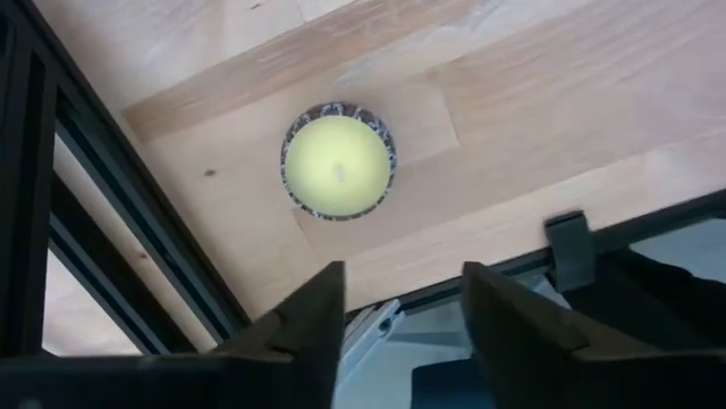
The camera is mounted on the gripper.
what is distance of the round candle to the camera
Report lengths in cm.

approx. 18.6 cm

What left/right and up/down correction puts the round candle dead ahead of the jaws (cm)?

left by 2.5 cm, up by 1.4 cm

